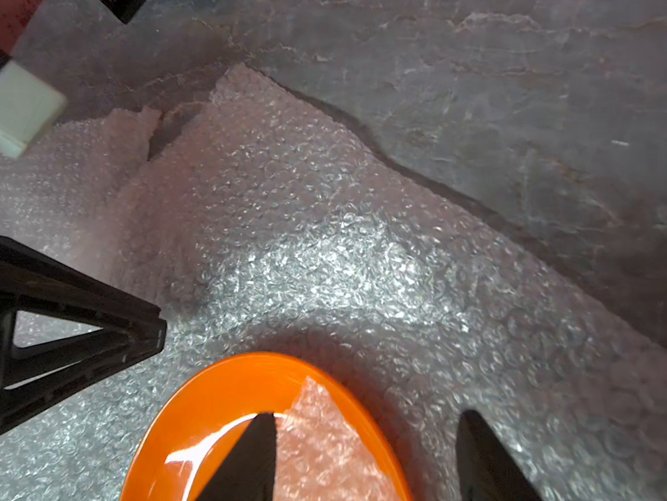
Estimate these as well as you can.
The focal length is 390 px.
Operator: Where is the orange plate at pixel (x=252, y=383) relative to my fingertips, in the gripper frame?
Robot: left 2.1 inches, down 2.4 inches, forward 2.7 inches
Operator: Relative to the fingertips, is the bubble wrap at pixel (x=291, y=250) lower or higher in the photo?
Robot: higher
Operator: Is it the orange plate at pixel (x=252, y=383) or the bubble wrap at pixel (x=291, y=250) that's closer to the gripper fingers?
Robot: the orange plate
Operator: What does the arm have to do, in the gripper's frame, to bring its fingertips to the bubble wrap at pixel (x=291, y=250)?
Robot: left 1.5 inches, down 1.0 inches, forward 4.8 inches
